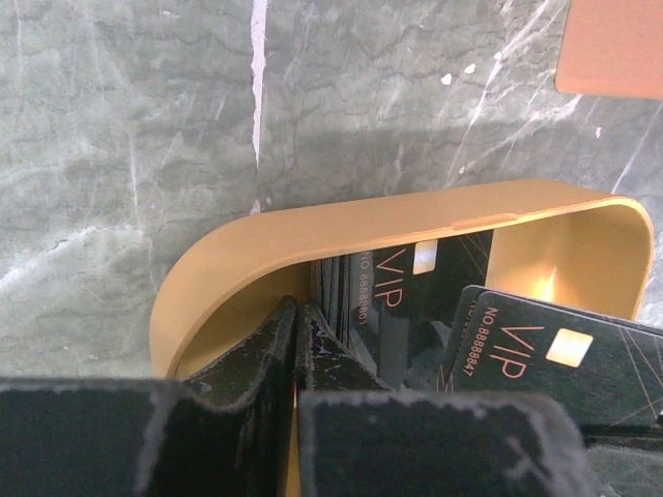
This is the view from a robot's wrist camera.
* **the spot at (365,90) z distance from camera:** 14.6 centimeters.
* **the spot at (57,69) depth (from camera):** 10.7 centimeters.
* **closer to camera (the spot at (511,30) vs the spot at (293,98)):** The spot at (293,98).
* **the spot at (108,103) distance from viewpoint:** 11.4 centimeters.
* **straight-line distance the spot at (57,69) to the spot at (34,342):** 7.6 centimeters.
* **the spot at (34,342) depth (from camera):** 12.6 centimeters.
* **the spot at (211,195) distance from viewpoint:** 13.5 centimeters.
